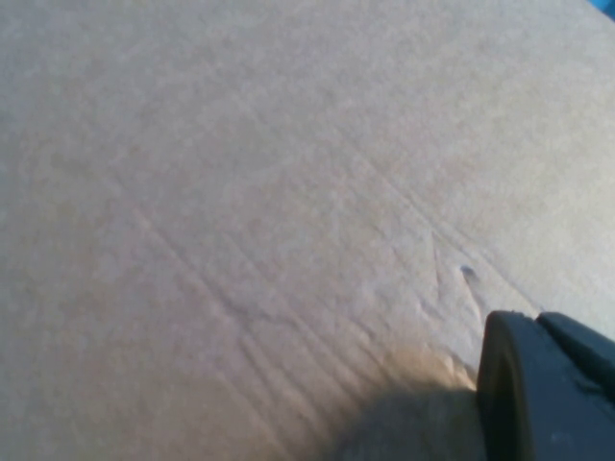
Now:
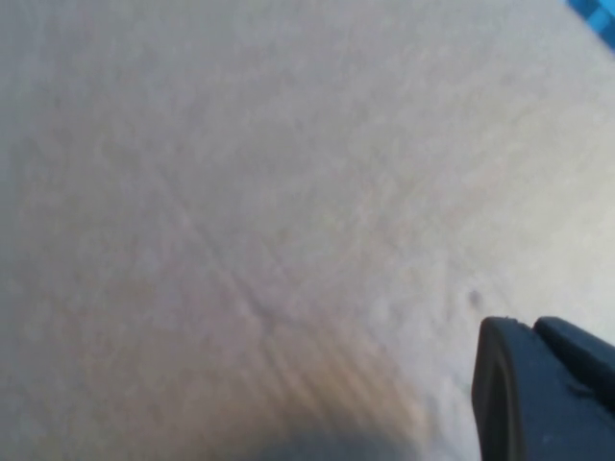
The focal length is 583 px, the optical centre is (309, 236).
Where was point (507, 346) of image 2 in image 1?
on the gripper
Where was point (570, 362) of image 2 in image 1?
on the gripper
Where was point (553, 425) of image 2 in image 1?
on the gripper
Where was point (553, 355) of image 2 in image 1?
on the gripper
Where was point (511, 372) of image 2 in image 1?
on the gripper
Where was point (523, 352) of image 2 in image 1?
on the gripper
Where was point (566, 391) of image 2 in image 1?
on the gripper
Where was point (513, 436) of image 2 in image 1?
on the gripper
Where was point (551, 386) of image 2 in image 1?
on the gripper
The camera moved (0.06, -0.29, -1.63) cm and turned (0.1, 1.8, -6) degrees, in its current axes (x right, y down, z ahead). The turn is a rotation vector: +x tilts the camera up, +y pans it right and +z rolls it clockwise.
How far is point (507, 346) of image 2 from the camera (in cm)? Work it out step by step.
Same point in image 1: it moves with the camera, so can't triangulate
Depth: about 10.2 cm
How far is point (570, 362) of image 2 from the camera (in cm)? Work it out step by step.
Same point in image 1: it moves with the camera, so can't triangulate
Depth: about 9.7 cm
